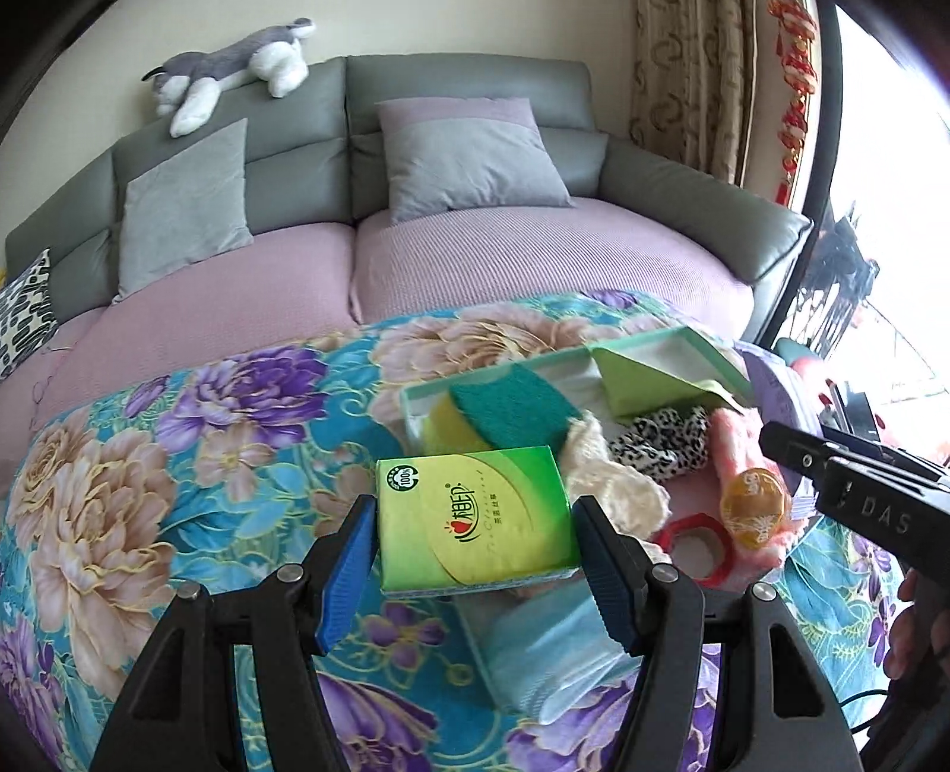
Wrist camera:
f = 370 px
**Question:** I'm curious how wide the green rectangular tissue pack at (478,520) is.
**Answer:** Approx. 2.4 inches

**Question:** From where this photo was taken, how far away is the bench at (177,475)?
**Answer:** Approx. 9.5 inches

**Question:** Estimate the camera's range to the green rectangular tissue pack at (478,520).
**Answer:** Approx. 4.3 inches

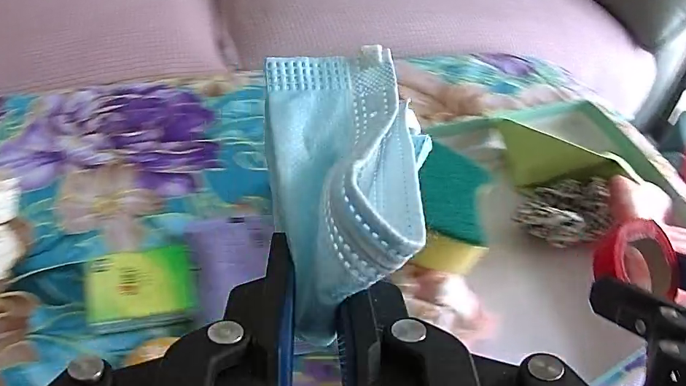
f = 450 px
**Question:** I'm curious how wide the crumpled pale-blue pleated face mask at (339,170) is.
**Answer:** Approx. 1.4 inches

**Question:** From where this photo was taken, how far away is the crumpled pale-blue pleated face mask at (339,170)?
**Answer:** Approx. 4.0 inches

